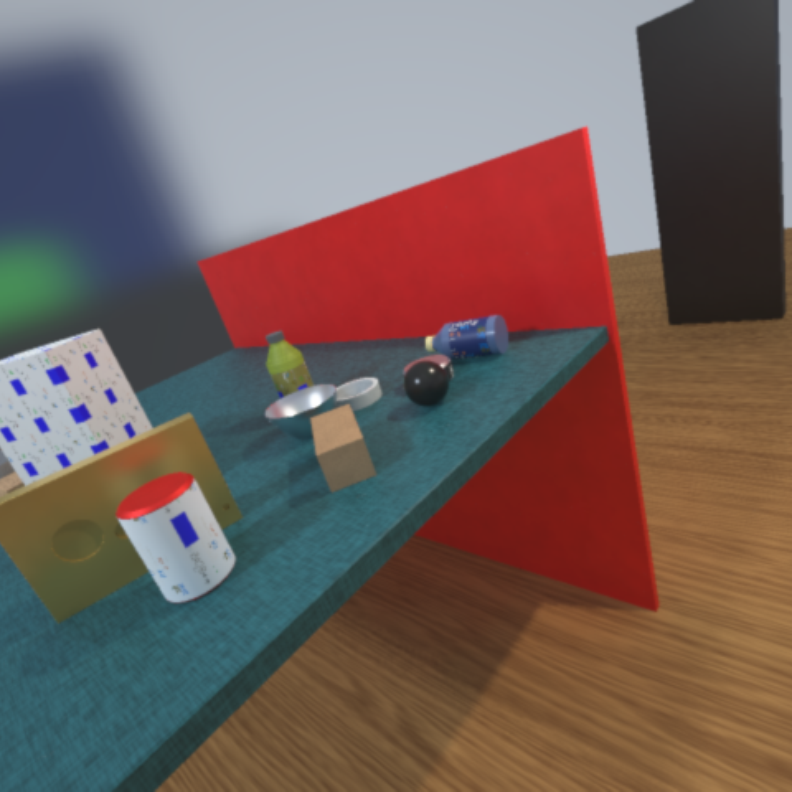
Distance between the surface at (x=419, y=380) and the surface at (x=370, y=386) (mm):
202
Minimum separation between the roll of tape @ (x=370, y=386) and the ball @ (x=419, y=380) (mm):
93
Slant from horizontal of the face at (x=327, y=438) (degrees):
0
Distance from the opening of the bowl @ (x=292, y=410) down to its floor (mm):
50
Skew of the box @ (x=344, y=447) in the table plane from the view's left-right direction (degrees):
77
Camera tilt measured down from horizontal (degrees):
20
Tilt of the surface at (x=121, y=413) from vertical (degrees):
0
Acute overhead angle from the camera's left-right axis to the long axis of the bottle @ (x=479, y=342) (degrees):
29
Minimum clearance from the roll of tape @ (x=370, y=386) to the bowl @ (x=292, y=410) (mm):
15
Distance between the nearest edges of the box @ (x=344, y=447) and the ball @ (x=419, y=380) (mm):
87
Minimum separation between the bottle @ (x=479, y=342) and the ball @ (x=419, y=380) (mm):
126
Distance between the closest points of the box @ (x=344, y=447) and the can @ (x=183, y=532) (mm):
129
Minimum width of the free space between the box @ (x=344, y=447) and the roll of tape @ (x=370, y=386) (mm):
114
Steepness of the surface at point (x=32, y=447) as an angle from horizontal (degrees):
90
